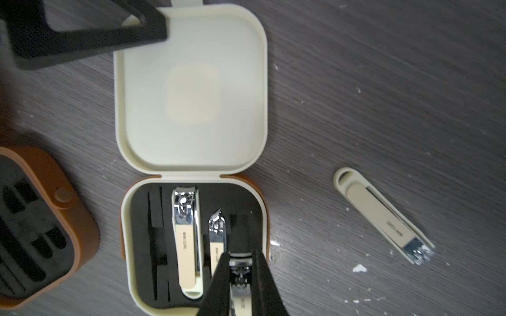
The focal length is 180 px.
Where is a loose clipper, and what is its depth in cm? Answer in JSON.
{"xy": [384, 216], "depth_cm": 12.5}
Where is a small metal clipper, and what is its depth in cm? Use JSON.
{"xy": [240, 273], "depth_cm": 8.0}
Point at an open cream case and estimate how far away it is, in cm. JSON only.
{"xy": [125, 246], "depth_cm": 13.1}
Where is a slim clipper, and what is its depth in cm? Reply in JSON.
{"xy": [218, 232], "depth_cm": 13.1}
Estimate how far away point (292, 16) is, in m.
0.121
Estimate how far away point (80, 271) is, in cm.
15.7
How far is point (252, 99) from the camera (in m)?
0.129
